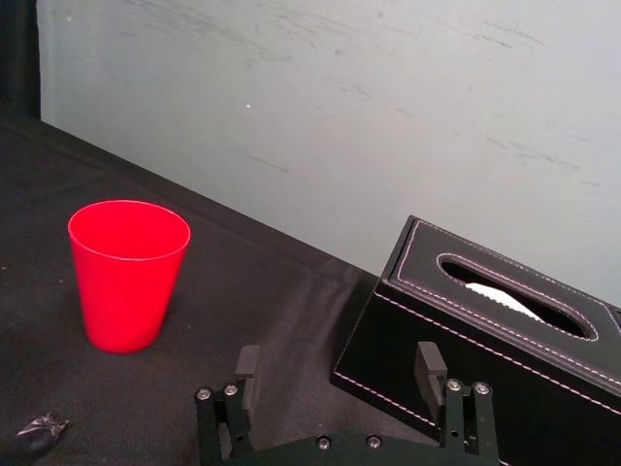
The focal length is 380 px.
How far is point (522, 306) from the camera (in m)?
0.28
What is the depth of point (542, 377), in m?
0.21
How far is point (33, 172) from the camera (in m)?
0.38
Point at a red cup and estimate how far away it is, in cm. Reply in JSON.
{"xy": [129, 273], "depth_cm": 20.0}
